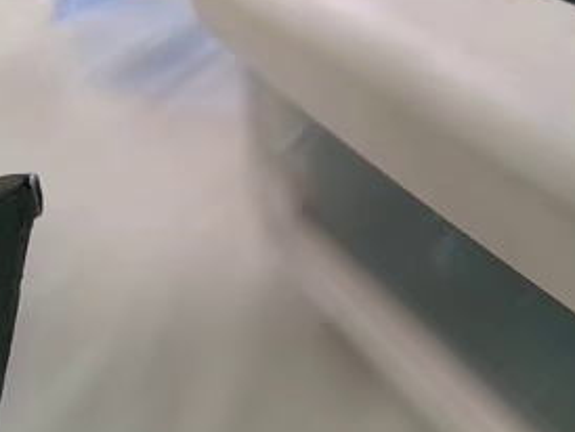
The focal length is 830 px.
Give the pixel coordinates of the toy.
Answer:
I don't see the toy anywhere in the frame.
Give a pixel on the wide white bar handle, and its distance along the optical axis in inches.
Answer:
<471, 124>, 3.9 inches
